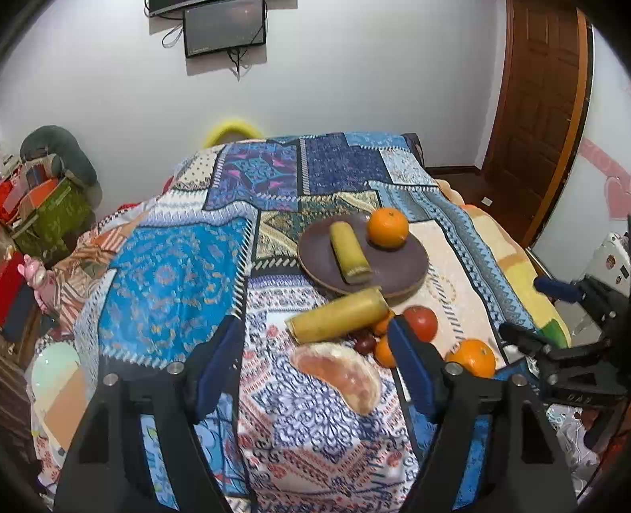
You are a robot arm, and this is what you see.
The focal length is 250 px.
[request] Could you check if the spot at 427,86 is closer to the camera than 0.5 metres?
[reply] no
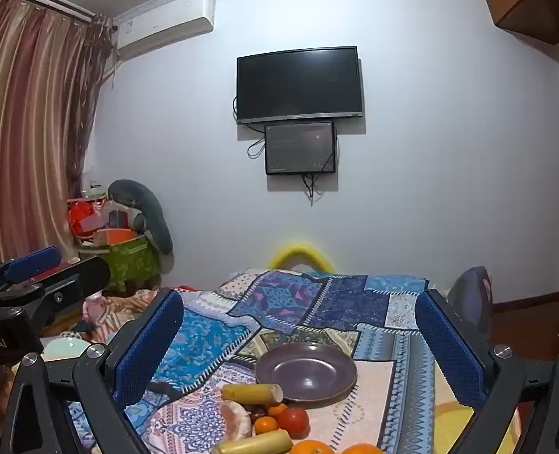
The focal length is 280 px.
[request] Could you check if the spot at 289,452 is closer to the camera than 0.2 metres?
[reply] no
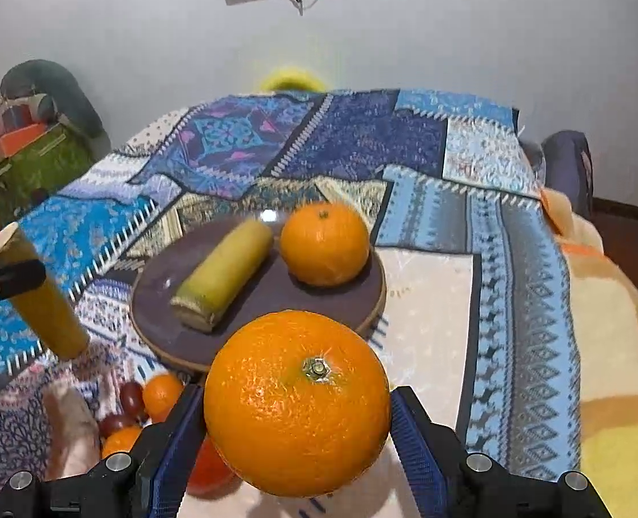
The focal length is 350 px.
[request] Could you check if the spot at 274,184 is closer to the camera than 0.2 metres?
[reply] no
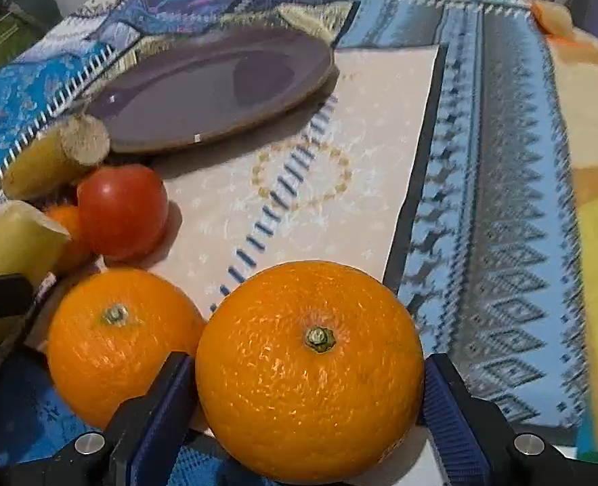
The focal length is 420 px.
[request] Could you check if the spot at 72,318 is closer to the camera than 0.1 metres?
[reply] no
